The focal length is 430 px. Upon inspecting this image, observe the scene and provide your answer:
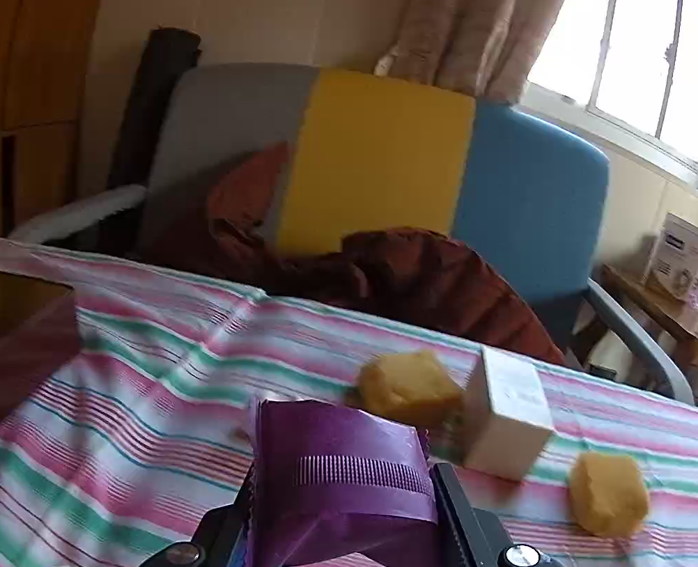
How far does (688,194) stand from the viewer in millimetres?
1133

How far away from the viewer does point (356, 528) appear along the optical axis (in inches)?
3.25

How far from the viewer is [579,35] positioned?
3.562 ft

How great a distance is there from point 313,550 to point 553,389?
402 millimetres

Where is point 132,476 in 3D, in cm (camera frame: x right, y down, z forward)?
(-12.8, 10.7, 20.8)

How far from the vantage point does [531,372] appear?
32.7 cm

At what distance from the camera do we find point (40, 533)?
149 mm

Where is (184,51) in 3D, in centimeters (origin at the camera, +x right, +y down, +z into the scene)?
(-46.9, -70.5, 106.5)

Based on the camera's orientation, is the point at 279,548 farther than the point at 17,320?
No

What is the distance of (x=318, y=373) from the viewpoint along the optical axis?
1.137 feet

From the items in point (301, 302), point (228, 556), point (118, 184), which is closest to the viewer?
point (228, 556)

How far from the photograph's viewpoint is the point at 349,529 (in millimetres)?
82

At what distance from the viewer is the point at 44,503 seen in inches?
6.50

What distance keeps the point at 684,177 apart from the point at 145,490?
1.681 meters

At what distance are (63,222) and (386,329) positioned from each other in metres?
0.685

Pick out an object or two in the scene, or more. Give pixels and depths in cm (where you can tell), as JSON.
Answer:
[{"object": "yellow sponge", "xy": [409, 389], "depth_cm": 30.4}, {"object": "white box", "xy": [507, 424], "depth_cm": 26.1}, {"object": "purple sachet", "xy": [343, 494], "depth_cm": 8.5}, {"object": "bright window", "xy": [681, 13]}]

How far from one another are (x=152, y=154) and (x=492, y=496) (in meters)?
1.159

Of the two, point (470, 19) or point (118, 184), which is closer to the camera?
point (470, 19)
